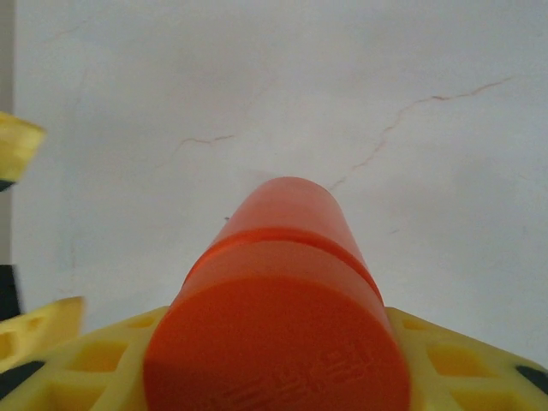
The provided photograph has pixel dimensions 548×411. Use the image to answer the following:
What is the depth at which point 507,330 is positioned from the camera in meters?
0.237

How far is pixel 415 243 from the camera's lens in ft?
0.866

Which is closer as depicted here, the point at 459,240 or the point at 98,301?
the point at 459,240

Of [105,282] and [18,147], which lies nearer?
[18,147]

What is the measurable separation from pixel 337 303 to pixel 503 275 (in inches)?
9.36

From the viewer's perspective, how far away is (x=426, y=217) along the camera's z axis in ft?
0.847

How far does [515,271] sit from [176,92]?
35.9 cm

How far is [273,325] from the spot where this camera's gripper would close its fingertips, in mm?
40

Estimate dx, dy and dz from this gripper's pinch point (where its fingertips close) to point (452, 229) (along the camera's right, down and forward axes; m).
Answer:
(0.133, -0.016, 0.156)

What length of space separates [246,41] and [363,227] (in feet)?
0.694

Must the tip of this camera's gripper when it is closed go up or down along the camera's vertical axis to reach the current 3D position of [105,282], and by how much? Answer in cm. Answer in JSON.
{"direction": "down", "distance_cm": 7.4}

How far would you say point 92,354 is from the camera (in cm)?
7.1

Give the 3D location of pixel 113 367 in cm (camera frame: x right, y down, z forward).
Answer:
(-3.3, 3.4, 7.0)

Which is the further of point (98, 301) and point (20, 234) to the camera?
point (20, 234)

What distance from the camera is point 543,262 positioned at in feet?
0.732

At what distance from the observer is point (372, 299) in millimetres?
65

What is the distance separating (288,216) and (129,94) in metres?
0.405

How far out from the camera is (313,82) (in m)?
0.297

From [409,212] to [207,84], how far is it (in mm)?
241

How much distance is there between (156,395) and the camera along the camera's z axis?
6.3 cm

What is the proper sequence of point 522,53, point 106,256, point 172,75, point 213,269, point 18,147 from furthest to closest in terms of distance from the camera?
point 106,256, point 172,75, point 522,53, point 18,147, point 213,269

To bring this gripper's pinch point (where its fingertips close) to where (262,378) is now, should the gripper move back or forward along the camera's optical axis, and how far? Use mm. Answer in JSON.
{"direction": "back", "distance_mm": 36}

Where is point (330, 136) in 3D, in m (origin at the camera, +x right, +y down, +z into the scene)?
(0.051, -0.060, 0.292)

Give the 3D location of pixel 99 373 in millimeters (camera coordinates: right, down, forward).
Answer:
(-31, 31, 61)

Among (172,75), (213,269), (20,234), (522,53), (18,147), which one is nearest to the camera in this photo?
(213,269)

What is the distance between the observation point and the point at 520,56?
22.2cm

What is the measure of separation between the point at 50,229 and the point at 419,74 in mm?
567
